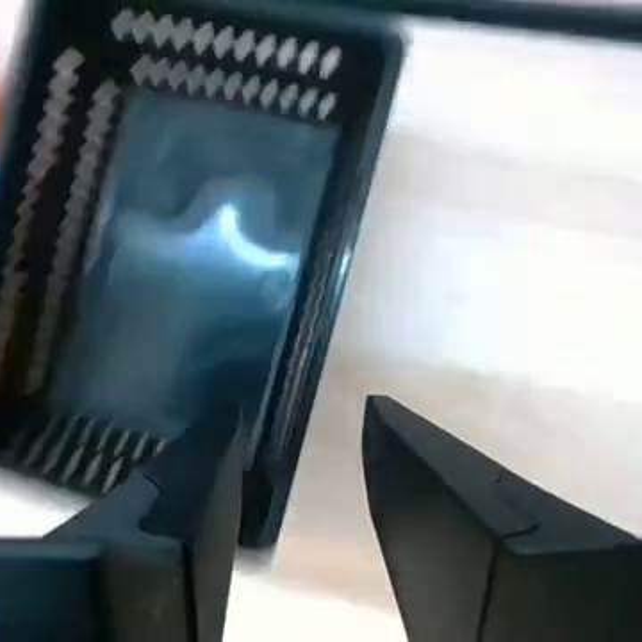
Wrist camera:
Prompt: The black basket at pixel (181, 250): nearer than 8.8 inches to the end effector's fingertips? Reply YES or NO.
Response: YES

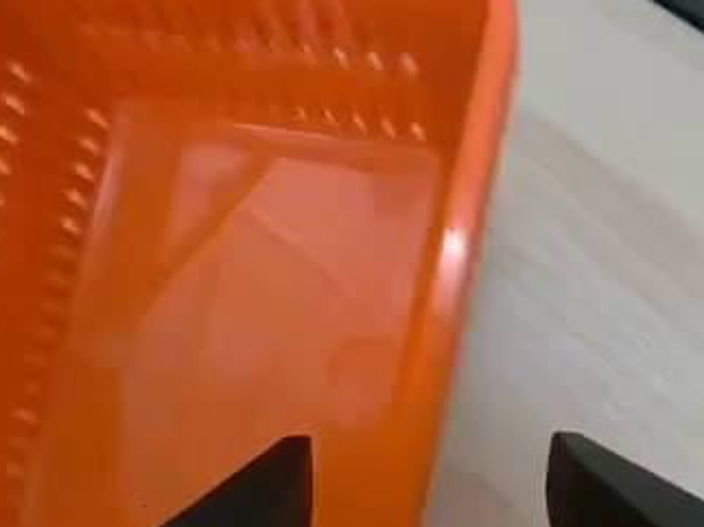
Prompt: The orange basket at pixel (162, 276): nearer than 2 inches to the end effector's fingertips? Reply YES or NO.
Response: NO

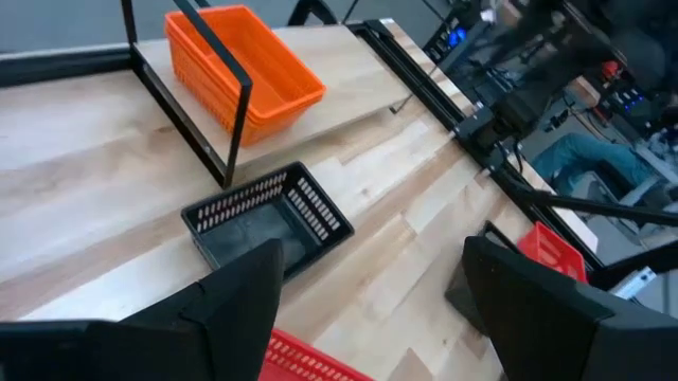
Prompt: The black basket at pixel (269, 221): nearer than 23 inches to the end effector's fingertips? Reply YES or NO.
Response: YES

